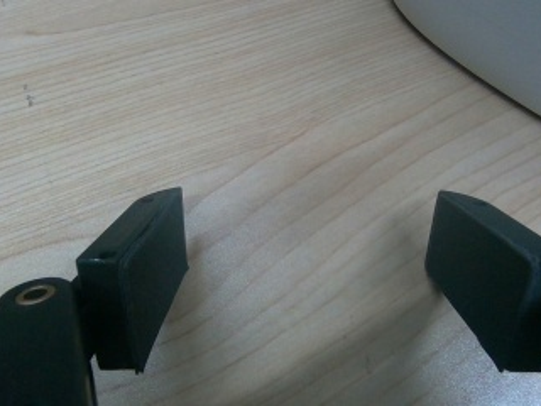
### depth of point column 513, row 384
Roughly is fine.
9 centimetres

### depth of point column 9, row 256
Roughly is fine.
11 centimetres

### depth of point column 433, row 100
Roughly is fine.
14 centimetres

